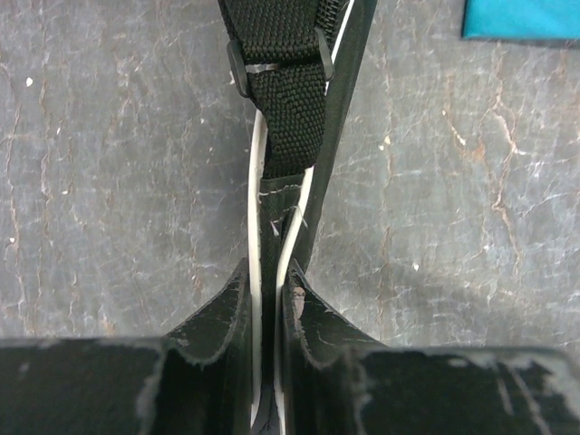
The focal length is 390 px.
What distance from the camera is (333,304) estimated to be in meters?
0.351

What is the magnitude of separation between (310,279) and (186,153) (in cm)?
16.0

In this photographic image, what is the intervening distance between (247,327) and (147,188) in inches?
12.17

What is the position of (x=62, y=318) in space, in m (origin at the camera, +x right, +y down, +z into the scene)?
(-0.231, 0.103, 0.385)

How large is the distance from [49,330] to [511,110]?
47.5cm

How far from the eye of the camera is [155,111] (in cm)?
35.3

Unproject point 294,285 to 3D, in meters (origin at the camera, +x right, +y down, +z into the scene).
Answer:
(0.001, 0.019, 0.111)

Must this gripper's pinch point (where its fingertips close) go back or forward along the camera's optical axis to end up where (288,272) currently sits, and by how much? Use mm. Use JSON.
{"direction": "back", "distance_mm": 30}

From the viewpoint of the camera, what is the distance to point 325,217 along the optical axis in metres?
0.345

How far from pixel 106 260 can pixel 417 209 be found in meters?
0.293

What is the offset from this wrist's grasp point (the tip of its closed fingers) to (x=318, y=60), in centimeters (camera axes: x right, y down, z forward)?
(1.6, -6.1, -4.5)

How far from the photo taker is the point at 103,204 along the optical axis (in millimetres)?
368

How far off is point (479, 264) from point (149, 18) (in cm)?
35.9

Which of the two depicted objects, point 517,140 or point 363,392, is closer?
point 363,392

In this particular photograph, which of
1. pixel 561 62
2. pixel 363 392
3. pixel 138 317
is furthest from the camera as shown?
pixel 138 317

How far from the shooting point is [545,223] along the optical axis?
12.80 inches

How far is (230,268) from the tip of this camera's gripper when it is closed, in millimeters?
218

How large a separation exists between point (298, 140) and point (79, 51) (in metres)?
0.347

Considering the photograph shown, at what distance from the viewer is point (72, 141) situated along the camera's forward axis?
36.5 centimetres

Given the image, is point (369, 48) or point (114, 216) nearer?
point (369, 48)

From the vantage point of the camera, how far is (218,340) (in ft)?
0.246

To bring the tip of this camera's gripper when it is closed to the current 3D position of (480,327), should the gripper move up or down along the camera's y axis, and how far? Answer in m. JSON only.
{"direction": "down", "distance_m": 0.075}

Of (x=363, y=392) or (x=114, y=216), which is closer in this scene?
(x=363, y=392)

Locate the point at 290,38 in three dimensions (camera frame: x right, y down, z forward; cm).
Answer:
(0.0, -4.6, 10.1)

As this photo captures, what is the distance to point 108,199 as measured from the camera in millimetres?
367

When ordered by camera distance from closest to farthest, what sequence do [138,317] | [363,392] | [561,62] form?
[363,392] < [561,62] < [138,317]

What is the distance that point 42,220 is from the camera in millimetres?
377
